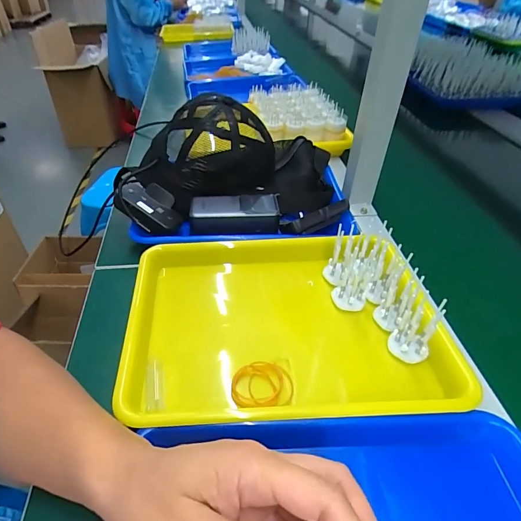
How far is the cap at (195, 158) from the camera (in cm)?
61.3
